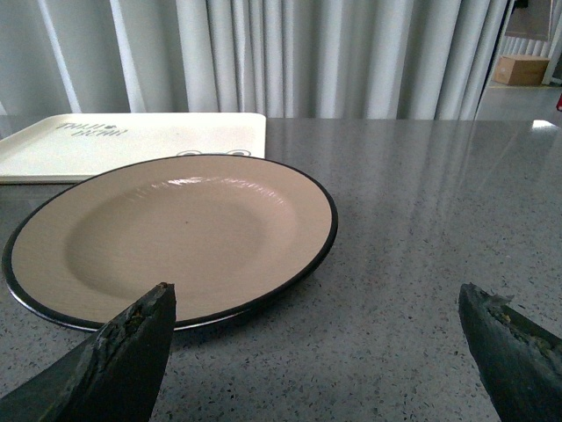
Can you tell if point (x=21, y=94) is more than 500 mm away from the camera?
yes
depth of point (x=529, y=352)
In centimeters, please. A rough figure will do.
7 cm
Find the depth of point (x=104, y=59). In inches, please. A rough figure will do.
26 in
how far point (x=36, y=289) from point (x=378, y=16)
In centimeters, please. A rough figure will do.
65 cm
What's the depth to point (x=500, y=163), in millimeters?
480 mm
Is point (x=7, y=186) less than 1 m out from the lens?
yes
